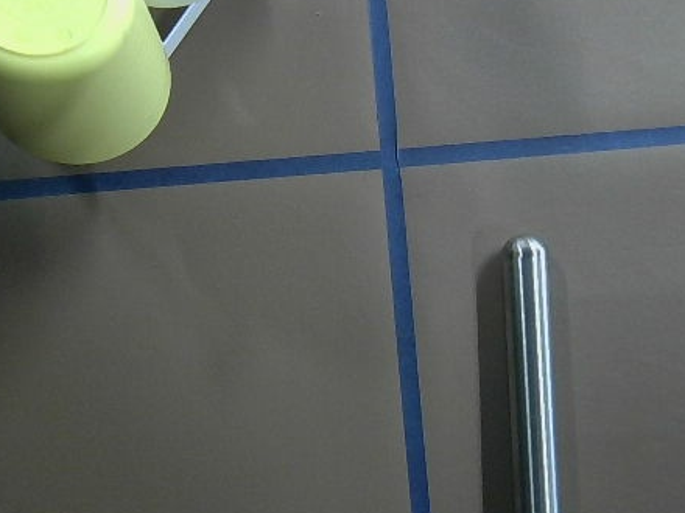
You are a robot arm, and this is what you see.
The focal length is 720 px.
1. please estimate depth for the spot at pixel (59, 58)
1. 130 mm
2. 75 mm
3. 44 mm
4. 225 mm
4.
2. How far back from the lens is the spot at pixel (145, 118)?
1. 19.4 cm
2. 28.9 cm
2.
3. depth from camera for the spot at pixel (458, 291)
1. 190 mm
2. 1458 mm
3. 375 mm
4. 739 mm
3.
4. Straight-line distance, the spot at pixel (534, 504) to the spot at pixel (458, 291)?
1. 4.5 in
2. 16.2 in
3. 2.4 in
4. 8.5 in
1.
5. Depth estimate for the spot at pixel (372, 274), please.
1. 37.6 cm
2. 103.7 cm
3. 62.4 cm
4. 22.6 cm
1.
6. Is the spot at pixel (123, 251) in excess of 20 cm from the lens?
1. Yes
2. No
1.
